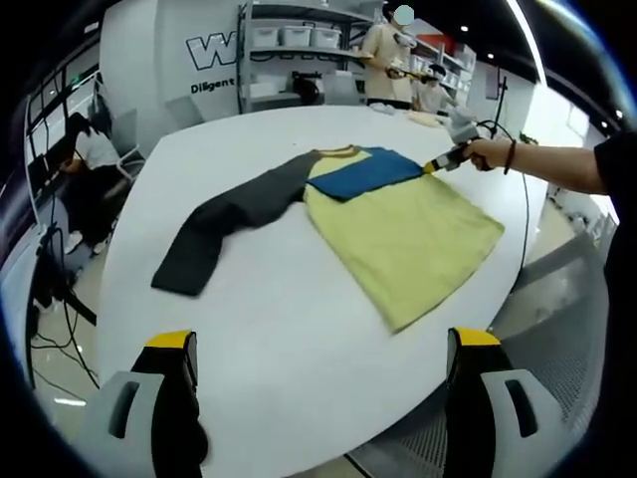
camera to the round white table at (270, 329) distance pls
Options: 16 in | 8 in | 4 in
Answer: 8 in
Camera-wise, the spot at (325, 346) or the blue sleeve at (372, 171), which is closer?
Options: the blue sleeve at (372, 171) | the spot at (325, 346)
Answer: the spot at (325, 346)
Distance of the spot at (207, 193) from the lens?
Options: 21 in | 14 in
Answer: 14 in
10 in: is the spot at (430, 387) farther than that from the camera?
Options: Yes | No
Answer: No
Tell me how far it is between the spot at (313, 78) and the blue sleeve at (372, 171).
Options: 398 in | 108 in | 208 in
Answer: 108 in
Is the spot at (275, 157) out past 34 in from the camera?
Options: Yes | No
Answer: No
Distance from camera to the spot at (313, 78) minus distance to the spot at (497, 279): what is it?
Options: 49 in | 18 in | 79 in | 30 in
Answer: 79 in
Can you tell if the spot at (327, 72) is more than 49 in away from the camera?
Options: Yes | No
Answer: Yes
